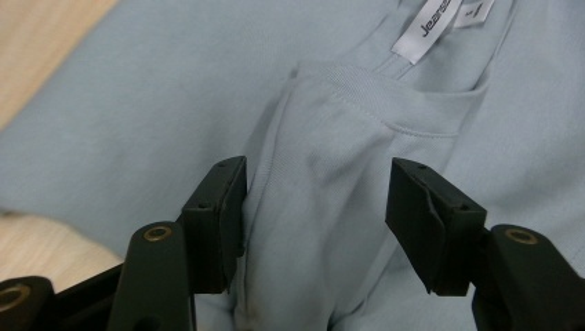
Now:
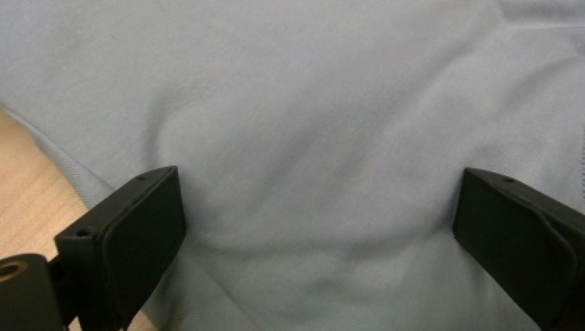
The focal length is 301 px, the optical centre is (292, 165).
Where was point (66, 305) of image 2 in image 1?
on the gripper
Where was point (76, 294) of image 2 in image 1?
on the gripper
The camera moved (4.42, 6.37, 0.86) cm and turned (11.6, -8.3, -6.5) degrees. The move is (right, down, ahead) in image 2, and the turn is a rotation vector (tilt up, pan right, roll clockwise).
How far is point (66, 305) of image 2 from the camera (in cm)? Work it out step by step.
Match in image 1: it moves with the camera, so can't triangulate
Depth by eye ≈ 5.8 cm
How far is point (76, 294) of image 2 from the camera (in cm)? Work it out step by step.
Match in image 1: it moves with the camera, so can't triangulate
Depth by eye ≈ 6.0 cm
